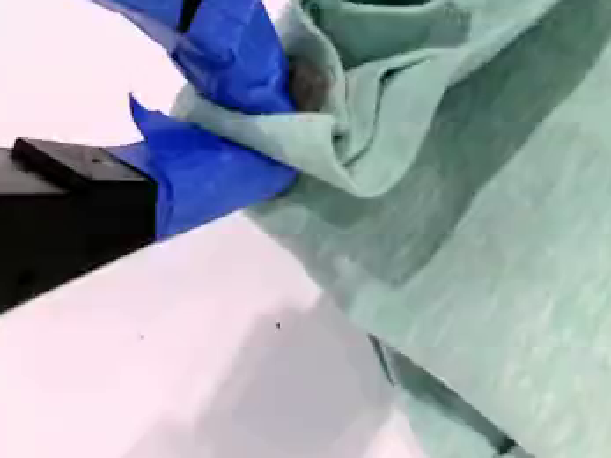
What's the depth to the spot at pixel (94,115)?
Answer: 10.8 inches
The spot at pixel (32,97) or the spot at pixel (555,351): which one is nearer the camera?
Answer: the spot at pixel (555,351)
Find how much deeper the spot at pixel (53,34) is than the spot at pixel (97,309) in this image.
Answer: 2.2 inches
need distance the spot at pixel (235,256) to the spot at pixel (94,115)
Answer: 3.7 inches
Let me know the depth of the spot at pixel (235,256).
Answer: 8.7 inches
